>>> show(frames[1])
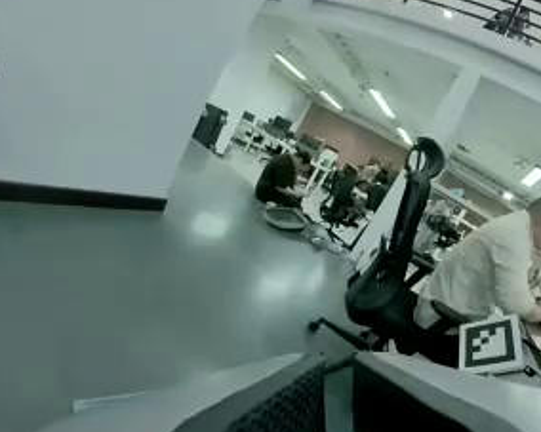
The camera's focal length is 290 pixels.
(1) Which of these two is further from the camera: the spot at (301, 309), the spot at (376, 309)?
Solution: spot at (301, 309)
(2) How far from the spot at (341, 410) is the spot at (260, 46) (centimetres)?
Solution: 518
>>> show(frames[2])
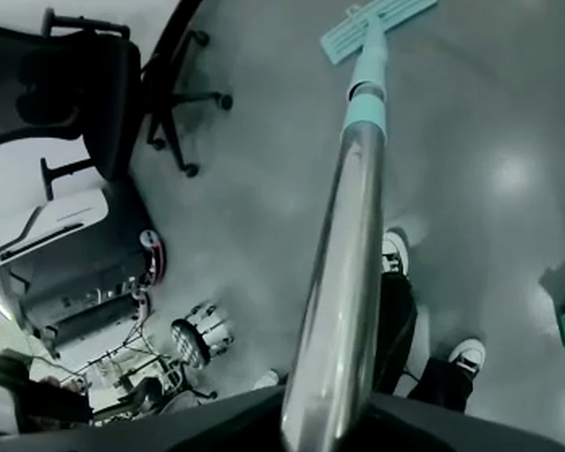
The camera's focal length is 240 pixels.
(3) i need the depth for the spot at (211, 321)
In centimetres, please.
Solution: 146
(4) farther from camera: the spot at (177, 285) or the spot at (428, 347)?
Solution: spot at (177, 285)
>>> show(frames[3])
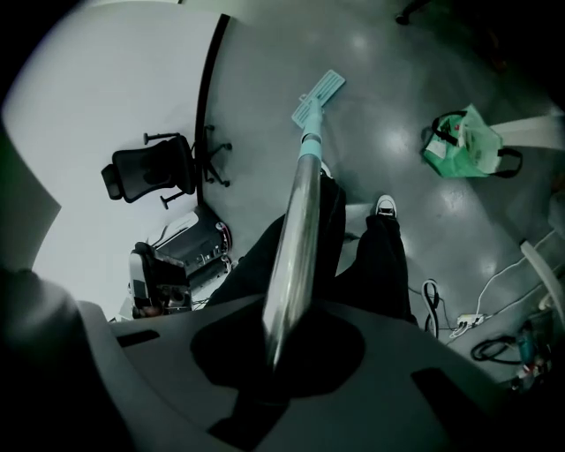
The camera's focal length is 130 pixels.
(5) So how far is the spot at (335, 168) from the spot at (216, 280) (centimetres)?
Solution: 276
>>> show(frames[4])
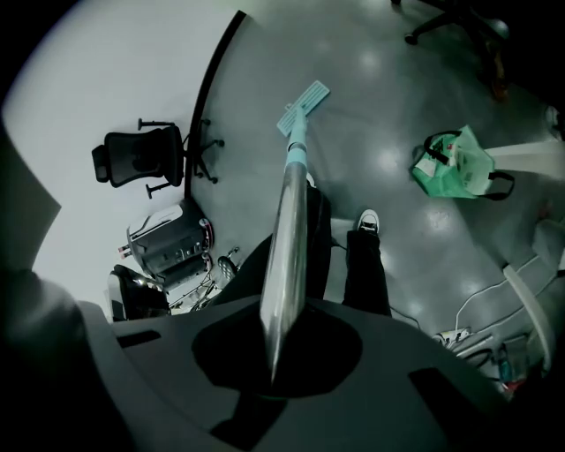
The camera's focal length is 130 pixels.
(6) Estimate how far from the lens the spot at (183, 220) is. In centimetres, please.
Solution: 156
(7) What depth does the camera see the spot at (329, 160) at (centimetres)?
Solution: 65
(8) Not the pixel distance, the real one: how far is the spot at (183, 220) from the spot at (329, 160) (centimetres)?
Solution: 183
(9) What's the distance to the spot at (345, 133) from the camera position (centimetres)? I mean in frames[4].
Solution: 56
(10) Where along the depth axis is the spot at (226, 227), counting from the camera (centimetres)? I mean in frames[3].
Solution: 179
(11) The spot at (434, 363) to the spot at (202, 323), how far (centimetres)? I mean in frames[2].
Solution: 135
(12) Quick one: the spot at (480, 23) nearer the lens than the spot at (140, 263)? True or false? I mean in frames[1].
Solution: False.
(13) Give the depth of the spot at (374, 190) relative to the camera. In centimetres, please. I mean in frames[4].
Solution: 58
